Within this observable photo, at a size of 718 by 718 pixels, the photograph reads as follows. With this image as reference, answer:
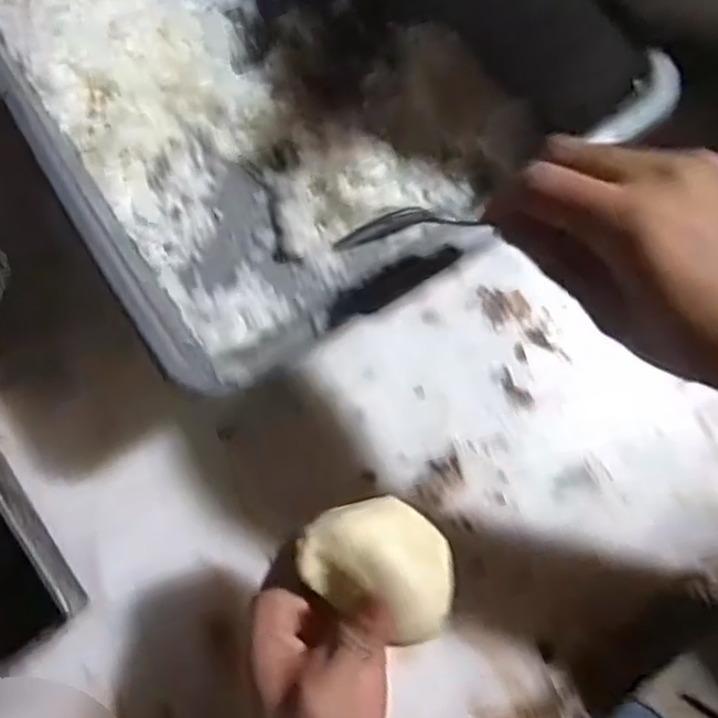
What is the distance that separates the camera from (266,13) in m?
0.503

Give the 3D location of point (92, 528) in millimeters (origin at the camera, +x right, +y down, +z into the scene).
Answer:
(-169, 106, 439)

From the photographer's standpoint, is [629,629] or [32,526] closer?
[32,526]

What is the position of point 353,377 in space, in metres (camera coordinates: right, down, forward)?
(-0.006, 0.011, 0.470)

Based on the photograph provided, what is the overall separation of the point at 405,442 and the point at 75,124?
0.972 ft

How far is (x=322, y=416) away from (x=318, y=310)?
69 mm

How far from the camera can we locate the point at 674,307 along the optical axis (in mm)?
259

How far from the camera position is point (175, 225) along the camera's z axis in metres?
0.465

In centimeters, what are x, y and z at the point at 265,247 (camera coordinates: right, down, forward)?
(-6.5, -7.6, 47.6)

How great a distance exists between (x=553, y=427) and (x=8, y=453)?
1.133ft

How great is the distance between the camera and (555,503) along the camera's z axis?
0.480 meters

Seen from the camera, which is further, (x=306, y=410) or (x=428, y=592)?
(x=306, y=410)

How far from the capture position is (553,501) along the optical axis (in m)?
0.480

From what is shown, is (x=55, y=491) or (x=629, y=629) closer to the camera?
(x=55, y=491)

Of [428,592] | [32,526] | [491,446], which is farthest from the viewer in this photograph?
[491,446]

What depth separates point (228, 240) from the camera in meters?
0.474

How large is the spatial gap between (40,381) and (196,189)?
166mm

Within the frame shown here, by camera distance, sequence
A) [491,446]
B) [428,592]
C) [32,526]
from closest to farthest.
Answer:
1. [428,592]
2. [32,526]
3. [491,446]

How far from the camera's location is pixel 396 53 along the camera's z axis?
19.65 inches

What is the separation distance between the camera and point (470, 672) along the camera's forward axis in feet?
1.456

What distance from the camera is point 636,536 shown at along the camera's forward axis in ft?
1.574

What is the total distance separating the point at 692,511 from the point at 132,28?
1.548 ft

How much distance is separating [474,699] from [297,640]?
160 mm
